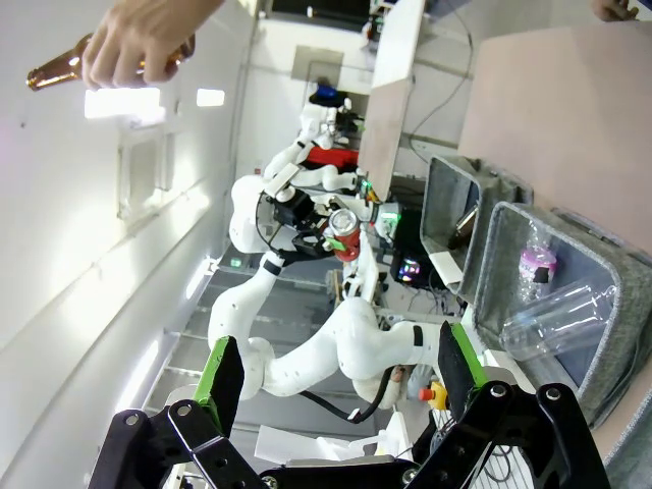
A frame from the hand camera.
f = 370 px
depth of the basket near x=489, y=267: 0.5 metres.
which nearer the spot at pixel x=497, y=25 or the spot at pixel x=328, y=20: The spot at pixel x=497, y=25.
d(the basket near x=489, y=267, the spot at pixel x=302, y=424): 3.3 metres.
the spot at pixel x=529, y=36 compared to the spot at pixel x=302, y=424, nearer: The spot at pixel x=529, y=36.
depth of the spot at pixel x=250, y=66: 5.3 metres.
